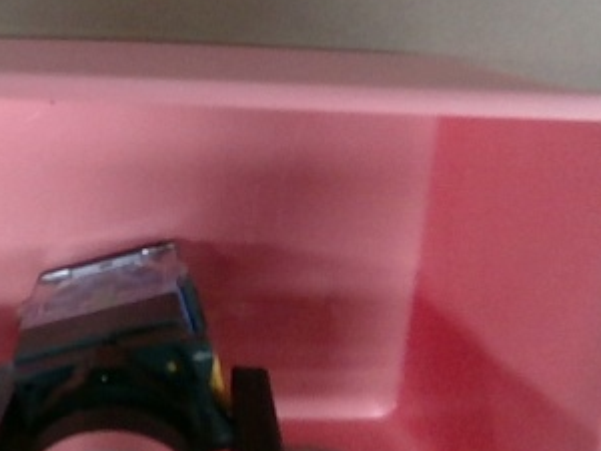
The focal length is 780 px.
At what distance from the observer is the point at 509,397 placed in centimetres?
15.7

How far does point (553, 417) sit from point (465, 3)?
0.284ft

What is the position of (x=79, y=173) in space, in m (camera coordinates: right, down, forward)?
(-0.049, -0.011, 0.168)

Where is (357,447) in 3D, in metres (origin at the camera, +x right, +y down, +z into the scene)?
(0.013, 0.054, 0.202)

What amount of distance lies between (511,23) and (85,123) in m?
0.097

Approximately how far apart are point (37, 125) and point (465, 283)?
98mm

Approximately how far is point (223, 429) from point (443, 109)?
0.071m

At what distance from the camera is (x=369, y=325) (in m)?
0.198

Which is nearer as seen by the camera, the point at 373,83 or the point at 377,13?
the point at 373,83

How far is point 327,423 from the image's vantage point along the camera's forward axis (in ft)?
0.674

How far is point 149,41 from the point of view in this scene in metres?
0.162

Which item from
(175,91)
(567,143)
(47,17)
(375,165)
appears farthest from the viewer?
(375,165)

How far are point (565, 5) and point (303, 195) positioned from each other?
0.237ft

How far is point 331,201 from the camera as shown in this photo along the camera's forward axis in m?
0.183

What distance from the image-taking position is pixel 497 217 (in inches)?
6.24

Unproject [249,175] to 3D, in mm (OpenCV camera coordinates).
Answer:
(-12, -12, 176)

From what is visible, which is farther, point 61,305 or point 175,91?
point 61,305

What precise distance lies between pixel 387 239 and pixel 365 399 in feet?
0.145

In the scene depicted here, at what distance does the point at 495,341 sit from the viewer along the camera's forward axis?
0.528 feet

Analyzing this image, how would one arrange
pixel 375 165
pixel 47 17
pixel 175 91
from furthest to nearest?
pixel 375 165, pixel 47 17, pixel 175 91

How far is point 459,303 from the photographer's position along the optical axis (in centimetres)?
17.4

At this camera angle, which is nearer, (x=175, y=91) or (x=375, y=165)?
(x=175, y=91)

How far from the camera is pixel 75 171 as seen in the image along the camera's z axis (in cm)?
16.8
